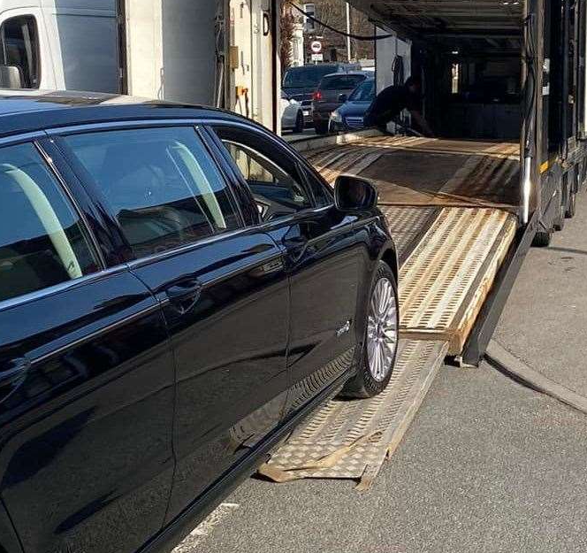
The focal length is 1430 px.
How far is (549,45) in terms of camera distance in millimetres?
11276

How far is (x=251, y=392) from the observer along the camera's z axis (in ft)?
17.2

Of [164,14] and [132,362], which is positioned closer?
[132,362]

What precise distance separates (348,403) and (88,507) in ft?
11.6

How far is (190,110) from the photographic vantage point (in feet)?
18.3

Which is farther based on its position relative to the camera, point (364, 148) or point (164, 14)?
point (364, 148)

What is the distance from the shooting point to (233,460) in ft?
16.8

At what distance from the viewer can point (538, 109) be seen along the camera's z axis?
10280mm

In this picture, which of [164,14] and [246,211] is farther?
[164,14]

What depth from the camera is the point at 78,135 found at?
4.56m

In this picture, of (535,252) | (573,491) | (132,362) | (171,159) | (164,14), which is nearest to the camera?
(132,362)

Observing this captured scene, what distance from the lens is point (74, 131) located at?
4.54 metres

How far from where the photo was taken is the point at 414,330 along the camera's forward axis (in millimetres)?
8480

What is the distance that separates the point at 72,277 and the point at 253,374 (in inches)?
49.9

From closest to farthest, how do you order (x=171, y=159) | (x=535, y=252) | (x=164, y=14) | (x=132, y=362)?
(x=132, y=362) → (x=171, y=159) → (x=164, y=14) → (x=535, y=252)

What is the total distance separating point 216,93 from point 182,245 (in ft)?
20.6

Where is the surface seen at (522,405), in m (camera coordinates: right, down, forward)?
(1.26, 0.71, 7.82)

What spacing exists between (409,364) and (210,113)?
2.74m

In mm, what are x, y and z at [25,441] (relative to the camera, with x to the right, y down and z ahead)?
(-660, 407, 3596)

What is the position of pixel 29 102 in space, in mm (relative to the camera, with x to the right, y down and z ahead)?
(-829, -548, 4641)

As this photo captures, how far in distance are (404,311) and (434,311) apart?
189 mm

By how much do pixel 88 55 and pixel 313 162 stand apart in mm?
2228

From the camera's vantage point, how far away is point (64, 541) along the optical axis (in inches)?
149
